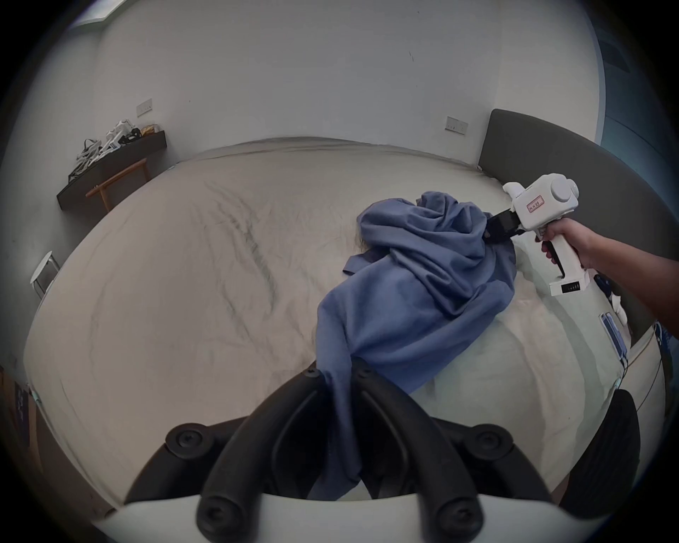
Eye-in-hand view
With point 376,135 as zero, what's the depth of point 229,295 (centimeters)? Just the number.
-83.6

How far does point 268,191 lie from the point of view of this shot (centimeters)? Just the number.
44.1

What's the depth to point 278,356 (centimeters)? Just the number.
17.6

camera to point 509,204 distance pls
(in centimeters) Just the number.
60.3

